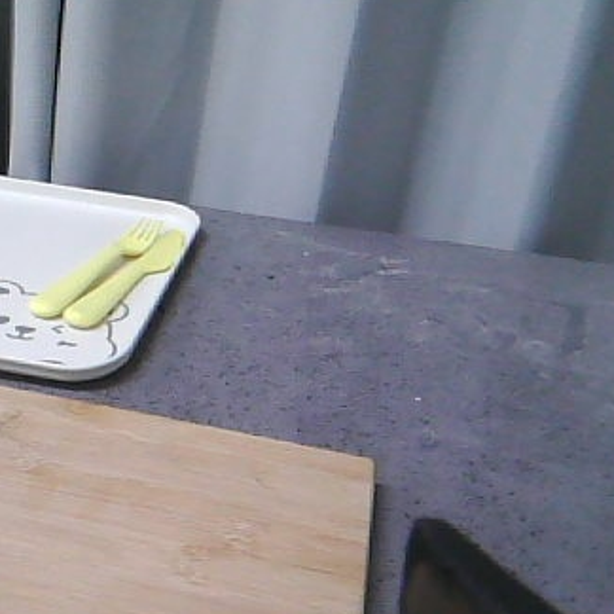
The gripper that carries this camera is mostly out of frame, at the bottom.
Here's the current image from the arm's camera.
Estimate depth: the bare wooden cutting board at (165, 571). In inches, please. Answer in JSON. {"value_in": 14}
